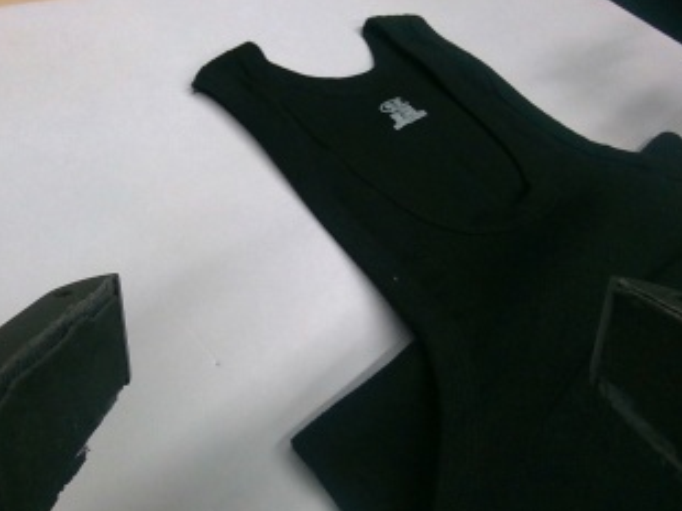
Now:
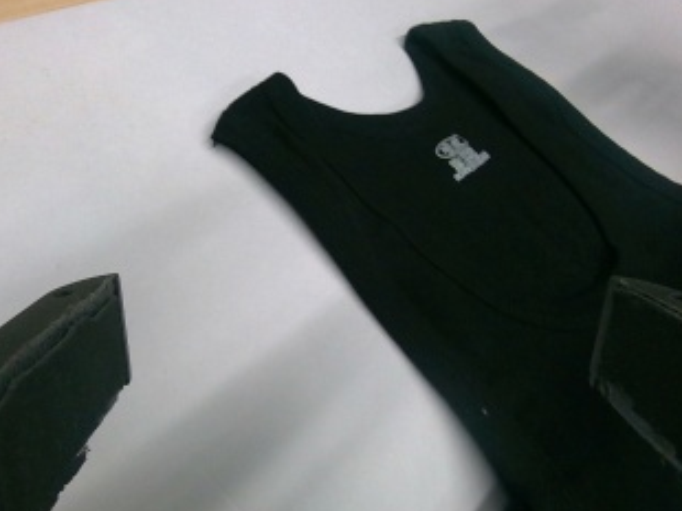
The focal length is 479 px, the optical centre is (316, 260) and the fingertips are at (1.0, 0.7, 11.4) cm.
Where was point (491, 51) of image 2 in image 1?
[437, 38]
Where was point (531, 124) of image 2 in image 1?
[466, 93]
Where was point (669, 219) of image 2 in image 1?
[582, 166]
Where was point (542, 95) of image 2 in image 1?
[478, 72]
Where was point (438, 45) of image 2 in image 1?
[391, 32]
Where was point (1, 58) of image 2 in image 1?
[31, 25]
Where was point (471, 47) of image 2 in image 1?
[420, 34]
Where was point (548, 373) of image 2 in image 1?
[458, 262]
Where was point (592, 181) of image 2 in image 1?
[516, 136]
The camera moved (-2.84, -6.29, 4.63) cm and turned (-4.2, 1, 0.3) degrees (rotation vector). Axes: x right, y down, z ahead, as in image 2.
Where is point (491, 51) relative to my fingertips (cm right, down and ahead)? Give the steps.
Same point in image 1: (437, 38)
Lens distortion: small
With the camera's turn undone = (437, 38) rotated by (4.2, -1, -0.3) degrees = (431, -6)
Parallax in x = 431 - 491 = -60 px
Pixels from centre = 431 - 316 = 115 px
Depth = (focal length * move right - pixels from centre * move ahead) / parallax = (479 * (-2.84) - 115 * 4.63) / (-60) = (-1360.36 - 532.45) / (-60) = -1892.81 / (-60) = 31.5 cm
Right of the camera = (x - centre x) * depth / focal length = (491 - 316) * 31.5 / 479 = 11.5 cm
Down from the camera = (y - centre y) * depth / focal length = (51 - 260) * 31.5 / 479 = -13.7 cm
Offset = (right, down, depth) - fingertips = (11.5, -13.7, 31.5) - (1.0, 0.7, 11.4) = (10.5, -14.4, 20.1) cm
Between the fingers? no
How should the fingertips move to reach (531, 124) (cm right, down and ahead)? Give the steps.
Same point in image 1: (466, 93)
Lens distortion: small
With the camera's turn undone = (466, 93) rotated by (4.2, -1, -0.3) degrees = (460, 53)
Parallax in x = 460 - 531 = -71 px
Pixels from centre = 460 - 316 = 144 px
Depth = (focal length * move right - pixels from centre * move ahead) / parallax = (479 * (-2.84) - 144 * 4.63) / (-71) = (-1360.36 - 666.72) / (-71) = -2027.08 / (-71) = 28.6 cm
Right of the camera = (x - centre x) * depth / focal length = (531 - 316) * 28.6 / 479 = 12.8 cm
Down from the camera = (y - centre y) * depth / focal length = (124 - 260) * 28.6 / 479 = -8.1 cm
Offset = (right, down, depth) - fingertips = (12.8, -8.1, 28.6) - (1.0, 0.7, 11.4) = (11.8, -8.8, 17.2) cm
Between the fingers? no
